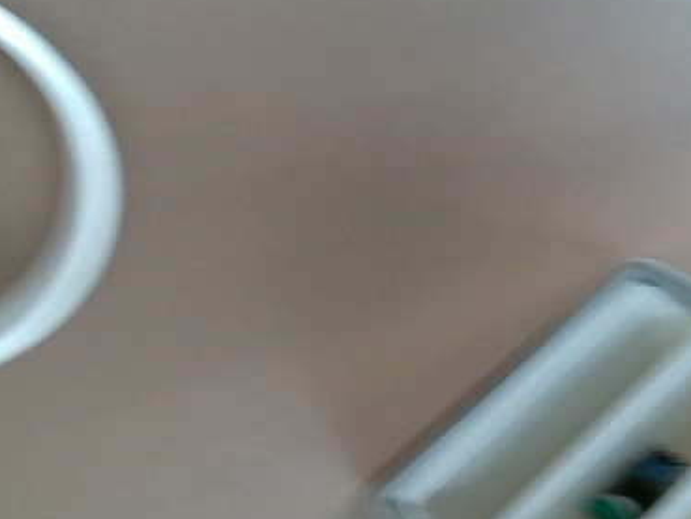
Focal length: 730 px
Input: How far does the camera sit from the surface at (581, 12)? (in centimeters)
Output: 42.0 cm
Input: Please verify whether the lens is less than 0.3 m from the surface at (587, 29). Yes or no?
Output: no
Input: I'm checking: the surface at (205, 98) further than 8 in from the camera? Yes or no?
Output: yes
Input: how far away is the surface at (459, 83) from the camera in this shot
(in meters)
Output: 0.394 m
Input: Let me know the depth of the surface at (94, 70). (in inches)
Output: 11.4 in
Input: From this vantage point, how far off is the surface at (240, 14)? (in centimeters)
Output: 31.2 cm
